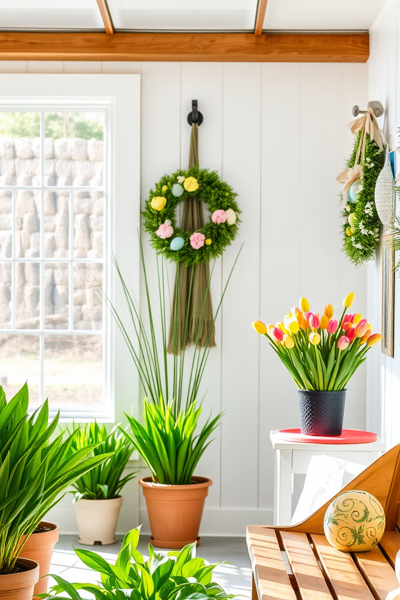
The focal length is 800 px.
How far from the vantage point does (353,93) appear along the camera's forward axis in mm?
4151

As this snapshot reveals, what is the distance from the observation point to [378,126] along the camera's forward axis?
3521mm

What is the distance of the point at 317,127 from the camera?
4174 mm

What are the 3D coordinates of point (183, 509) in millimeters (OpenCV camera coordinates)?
(-81, 1001, 3825)

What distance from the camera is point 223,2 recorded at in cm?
356

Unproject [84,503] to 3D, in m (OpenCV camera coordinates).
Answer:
(-0.56, 0.99, 3.90)

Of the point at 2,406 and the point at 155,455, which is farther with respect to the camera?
the point at 155,455

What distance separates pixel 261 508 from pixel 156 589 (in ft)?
7.09

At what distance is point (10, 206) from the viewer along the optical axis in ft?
14.1

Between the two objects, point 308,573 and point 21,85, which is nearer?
point 308,573

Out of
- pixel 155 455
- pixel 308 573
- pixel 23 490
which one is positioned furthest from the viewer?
pixel 155 455

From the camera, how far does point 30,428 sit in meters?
2.87

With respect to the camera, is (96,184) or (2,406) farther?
(96,184)

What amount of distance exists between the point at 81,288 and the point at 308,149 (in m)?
1.40

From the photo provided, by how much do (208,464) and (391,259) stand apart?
1.54 metres

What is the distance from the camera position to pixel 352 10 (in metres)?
3.62

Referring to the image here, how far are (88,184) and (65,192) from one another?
0.42 feet

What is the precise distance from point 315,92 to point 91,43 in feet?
3.83

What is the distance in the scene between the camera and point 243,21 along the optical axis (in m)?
3.84

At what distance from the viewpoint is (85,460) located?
294cm

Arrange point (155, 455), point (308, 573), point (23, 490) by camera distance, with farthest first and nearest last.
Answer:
point (155, 455) → point (23, 490) → point (308, 573)

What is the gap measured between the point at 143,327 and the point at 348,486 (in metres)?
1.91

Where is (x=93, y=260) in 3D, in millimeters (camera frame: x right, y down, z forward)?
(-566, -210, 4262)
